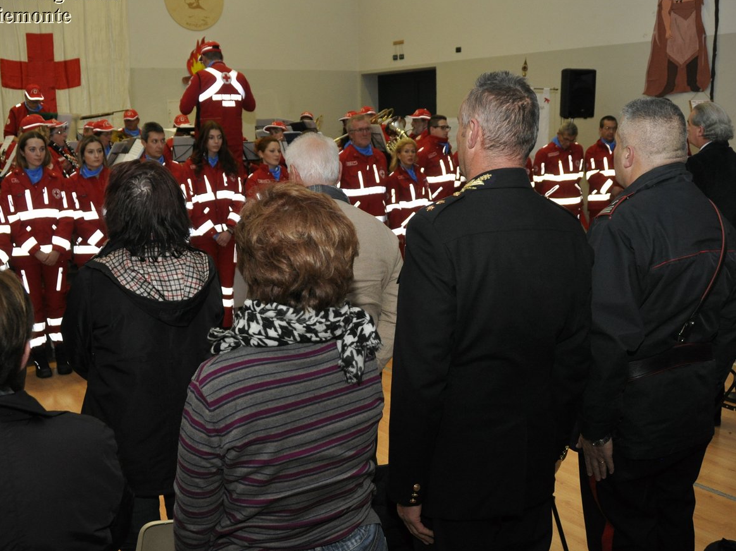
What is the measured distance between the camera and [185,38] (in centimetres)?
1271

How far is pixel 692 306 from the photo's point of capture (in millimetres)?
2138

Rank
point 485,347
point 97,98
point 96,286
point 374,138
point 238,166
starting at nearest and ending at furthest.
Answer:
1. point 485,347
2. point 96,286
3. point 238,166
4. point 374,138
5. point 97,98

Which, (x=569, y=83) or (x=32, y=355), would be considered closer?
(x=32, y=355)

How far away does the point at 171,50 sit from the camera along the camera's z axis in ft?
41.3

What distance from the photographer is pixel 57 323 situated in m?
5.56

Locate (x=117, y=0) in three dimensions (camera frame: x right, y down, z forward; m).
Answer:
(-4.27, -4.67, 11.92)

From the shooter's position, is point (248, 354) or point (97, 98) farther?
point (97, 98)

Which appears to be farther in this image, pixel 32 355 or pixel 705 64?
pixel 705 64

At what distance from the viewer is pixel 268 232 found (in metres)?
1.42

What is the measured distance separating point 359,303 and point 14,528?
1.51 metres

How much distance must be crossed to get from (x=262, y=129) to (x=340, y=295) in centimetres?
773

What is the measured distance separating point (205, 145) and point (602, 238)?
4.70 metres

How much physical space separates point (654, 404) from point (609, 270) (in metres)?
0.44

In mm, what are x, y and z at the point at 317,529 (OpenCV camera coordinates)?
(-107, 538, 1447)

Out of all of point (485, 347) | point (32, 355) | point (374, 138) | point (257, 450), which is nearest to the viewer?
point (257, 450)

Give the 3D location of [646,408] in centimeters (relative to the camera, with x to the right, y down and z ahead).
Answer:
(85, 41, 213)

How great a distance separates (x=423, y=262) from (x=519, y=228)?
0.27 m

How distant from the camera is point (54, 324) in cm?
556

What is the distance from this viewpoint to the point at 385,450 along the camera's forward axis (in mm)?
4063

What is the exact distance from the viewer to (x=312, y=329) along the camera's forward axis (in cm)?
140

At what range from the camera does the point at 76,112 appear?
11.7 metres

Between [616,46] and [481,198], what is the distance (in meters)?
9.60
